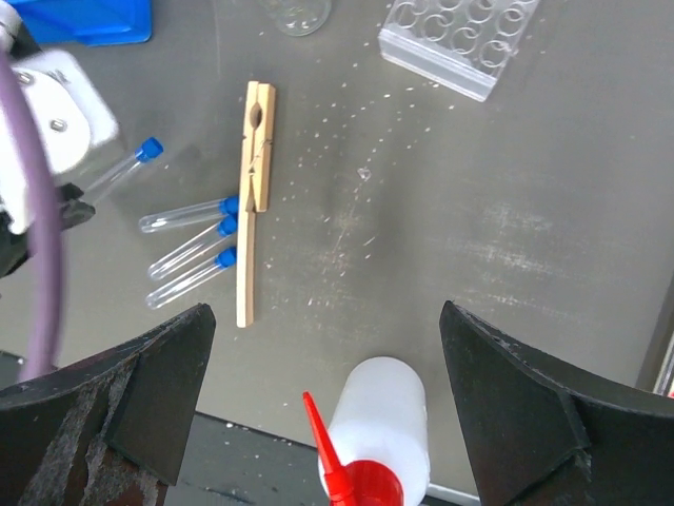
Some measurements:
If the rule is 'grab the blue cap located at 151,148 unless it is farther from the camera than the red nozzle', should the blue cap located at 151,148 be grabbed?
no
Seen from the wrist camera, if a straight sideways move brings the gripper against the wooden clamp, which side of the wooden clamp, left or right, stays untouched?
left
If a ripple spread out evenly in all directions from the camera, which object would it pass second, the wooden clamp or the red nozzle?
the wooden clamp
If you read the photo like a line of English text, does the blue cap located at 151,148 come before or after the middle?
before
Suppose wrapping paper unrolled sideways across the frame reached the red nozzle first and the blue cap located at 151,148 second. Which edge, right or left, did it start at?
right
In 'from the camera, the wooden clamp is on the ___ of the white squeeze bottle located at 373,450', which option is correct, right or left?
left
